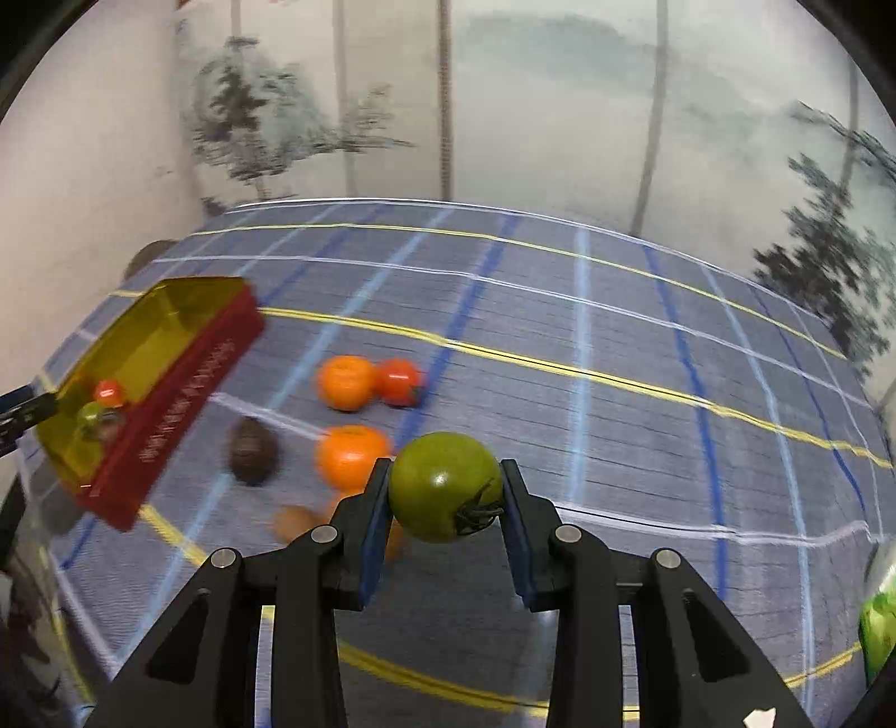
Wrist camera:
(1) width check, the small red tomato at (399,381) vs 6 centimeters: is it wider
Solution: No.
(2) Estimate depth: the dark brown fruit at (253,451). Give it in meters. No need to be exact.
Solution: 0.17 meters.
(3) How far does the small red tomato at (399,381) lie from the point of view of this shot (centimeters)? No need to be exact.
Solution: 21 centimeters.
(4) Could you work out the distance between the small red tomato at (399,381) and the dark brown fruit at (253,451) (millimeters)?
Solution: 98 millimeters.
